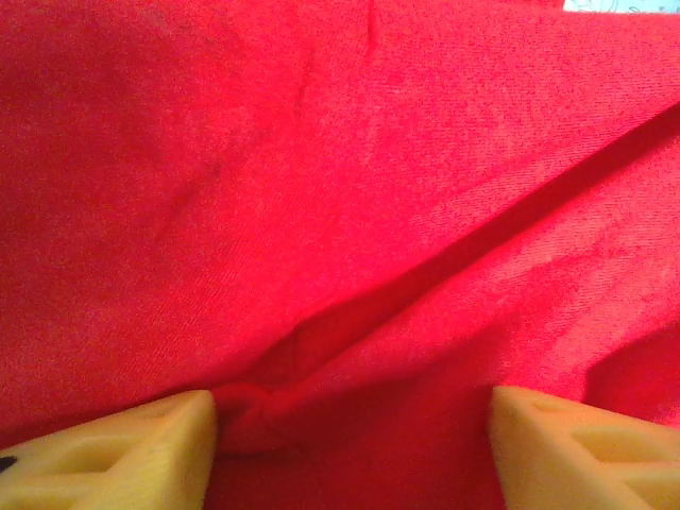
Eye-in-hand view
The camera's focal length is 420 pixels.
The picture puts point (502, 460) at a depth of 0.088 m.
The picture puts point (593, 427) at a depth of 0.071 m.
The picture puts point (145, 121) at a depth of 0.089 m.
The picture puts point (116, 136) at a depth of 0.089 m.
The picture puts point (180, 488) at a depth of 0.074 m.
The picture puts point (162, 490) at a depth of 0.070 m.
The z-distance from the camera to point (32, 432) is 0.084 m.
